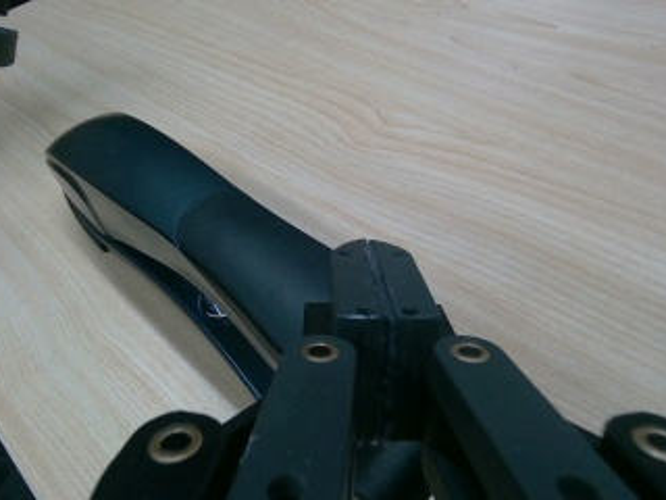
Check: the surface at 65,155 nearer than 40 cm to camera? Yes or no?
yes
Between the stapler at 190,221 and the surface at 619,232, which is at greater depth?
surface at 619,232
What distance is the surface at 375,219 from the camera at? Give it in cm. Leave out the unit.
23.3
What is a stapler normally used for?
It is used to fasten sheets of paper together with staples.
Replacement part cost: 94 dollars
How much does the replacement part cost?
94 dollars
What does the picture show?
A black gripper with closed jaws is in front of a dark stapler lying on a light wood-grain surface.
